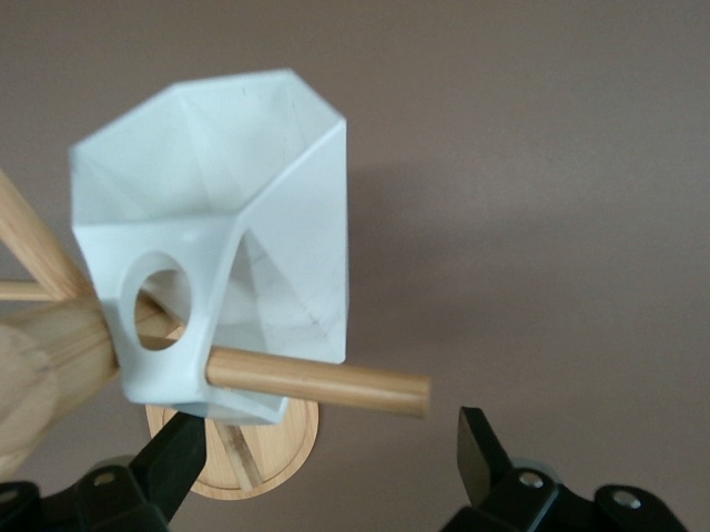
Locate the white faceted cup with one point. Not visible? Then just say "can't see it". x=222, y=222
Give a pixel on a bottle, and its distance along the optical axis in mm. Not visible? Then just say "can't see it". can't see it
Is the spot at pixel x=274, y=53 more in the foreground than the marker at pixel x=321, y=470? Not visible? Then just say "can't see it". can't see it
